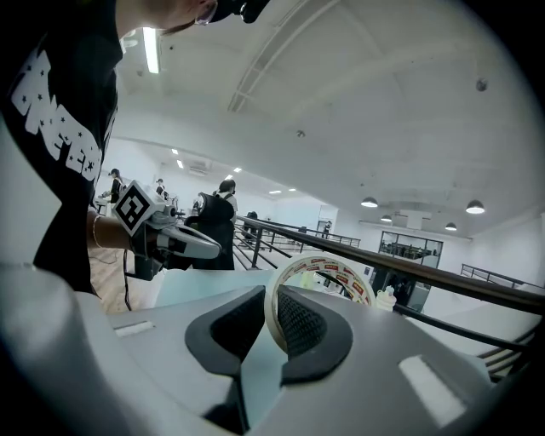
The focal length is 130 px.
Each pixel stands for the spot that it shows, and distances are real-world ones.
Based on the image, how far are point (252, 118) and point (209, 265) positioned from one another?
3.350 metres

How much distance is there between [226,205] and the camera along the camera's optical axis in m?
0.911

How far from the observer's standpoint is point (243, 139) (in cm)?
272.6

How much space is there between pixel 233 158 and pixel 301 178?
2.098 meters

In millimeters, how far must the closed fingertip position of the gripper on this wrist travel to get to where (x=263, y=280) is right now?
619

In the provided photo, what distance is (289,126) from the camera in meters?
2.851

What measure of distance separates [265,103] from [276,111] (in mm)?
330

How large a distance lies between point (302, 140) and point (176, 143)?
3.193 m

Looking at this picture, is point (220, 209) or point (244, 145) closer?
point (220, 209)

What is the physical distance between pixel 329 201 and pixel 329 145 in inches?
84.32

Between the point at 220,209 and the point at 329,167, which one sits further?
the point at 329,167

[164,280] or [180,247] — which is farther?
[164,280]

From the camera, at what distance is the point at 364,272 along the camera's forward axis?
6286 mm

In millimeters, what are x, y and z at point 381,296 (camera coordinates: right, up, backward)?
(372, -258, -320)

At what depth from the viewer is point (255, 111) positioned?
2504mm

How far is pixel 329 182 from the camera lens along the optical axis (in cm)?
437.6

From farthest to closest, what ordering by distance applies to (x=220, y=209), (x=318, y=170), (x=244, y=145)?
(x=318, y=170)
(x=244, y=145)
(x=220, y=209)

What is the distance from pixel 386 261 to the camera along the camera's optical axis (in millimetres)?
504

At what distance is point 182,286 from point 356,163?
4.909 metres

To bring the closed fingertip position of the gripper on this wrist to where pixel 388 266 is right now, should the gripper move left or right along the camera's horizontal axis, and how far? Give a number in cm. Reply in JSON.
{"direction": "right", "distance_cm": 58.9}

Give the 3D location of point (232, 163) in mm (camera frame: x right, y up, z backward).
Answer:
(-947, 1361, -2808)

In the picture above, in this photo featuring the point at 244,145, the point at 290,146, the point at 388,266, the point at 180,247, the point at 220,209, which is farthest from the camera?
the point at 290,146

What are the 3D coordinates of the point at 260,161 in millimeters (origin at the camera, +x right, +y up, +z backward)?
(-311, 1517, -3099)

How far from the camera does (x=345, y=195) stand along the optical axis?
4.999 metres

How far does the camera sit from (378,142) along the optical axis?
239.3cm

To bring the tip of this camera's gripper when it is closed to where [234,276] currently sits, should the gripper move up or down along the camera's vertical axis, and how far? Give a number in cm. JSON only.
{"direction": "down", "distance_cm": 23.7}

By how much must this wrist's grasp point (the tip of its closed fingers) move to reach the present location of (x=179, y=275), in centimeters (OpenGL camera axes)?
(-41.4, -19.4, -37.7)
